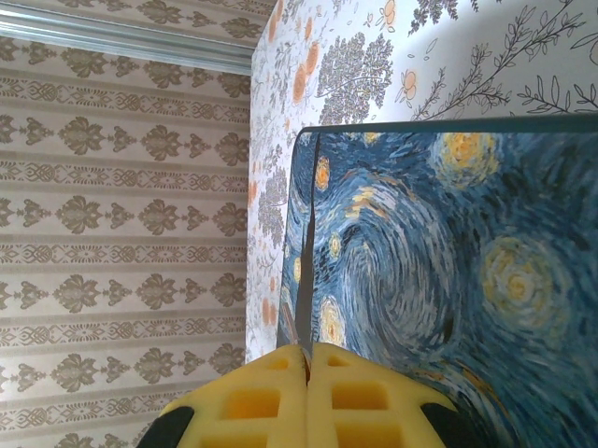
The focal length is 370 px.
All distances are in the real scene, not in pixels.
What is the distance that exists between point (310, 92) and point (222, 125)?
41.1cm

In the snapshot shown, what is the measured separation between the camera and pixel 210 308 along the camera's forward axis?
72.3cm

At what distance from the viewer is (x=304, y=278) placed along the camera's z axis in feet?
0.498

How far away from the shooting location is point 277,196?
47.4 centimetres

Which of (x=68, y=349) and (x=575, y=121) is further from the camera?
(x=68, y=349)

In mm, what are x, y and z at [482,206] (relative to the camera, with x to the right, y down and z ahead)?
(36, -3, 73)

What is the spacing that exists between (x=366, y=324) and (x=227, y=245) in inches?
25.48

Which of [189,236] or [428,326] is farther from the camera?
[189,236]

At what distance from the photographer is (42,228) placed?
0.631 metres

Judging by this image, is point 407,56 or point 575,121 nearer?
point 575,121

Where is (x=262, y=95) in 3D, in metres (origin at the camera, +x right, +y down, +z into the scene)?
(-0.062, -0.202, 0.573)

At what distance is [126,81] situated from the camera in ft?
2.216

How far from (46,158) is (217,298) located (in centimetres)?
39.6

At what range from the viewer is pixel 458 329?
7.7 centimetres

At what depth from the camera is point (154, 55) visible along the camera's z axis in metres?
0.683

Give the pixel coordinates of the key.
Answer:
(291, 324)

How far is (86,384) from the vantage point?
652 mm

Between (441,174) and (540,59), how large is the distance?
90mm
